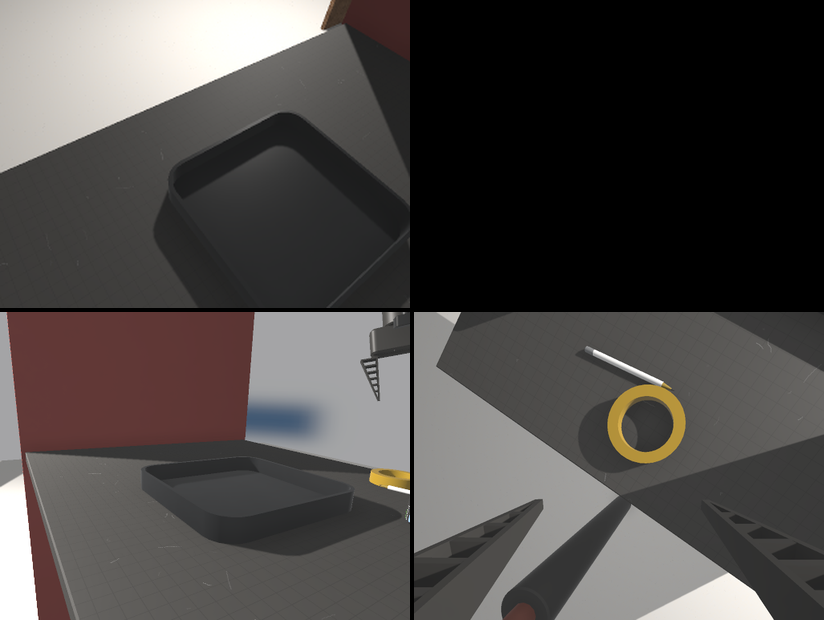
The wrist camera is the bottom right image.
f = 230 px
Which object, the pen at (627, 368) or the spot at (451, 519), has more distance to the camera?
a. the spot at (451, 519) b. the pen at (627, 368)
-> a
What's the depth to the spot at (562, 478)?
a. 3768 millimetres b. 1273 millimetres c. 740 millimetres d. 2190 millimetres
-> b
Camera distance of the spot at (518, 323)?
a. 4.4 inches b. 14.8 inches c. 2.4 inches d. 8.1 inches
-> b
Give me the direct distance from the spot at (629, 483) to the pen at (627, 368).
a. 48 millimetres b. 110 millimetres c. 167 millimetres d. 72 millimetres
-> c
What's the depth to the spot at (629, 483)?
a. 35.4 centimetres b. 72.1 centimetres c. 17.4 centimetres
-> a
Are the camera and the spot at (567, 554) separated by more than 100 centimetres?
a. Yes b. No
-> b
